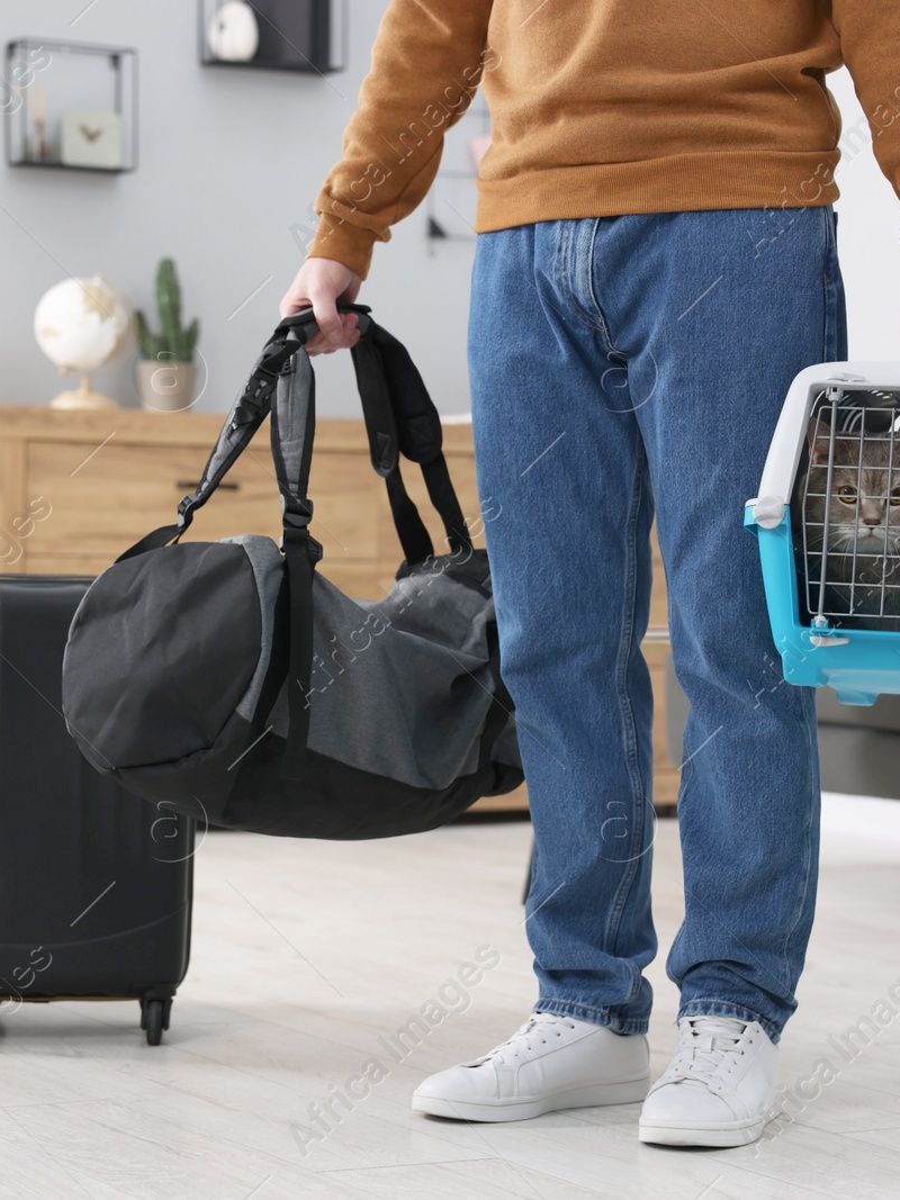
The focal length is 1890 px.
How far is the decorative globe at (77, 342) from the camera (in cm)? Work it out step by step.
Edge pixels: (83, 277), (83, 409)
Physical size ≈ 26.4 cm
Apparent size = 409 − 277 = 132 px
Depth = focal length × physical size ÷ apparent size = 1890 × 26.4 ÷ 132 = 378.0 cm
